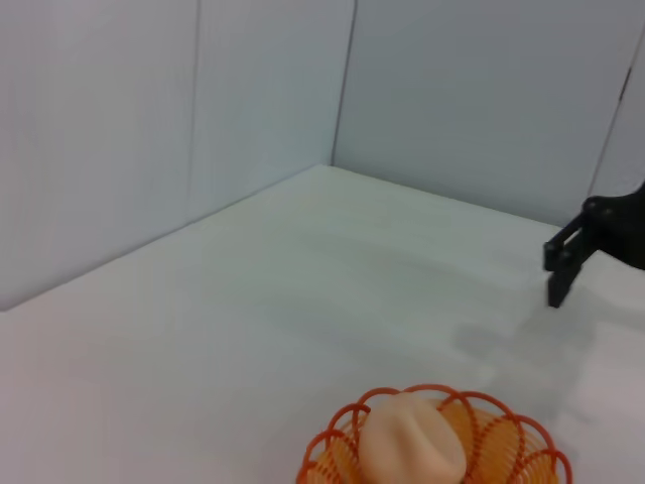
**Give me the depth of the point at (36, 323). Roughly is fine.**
47 centimetres

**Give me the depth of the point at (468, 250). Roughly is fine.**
75 centimetres

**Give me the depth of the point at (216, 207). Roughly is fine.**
73 centimetres

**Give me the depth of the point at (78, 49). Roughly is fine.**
48 centimetres

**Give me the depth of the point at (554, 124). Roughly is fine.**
85 centimetres

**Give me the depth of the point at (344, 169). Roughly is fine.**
98 centimetres

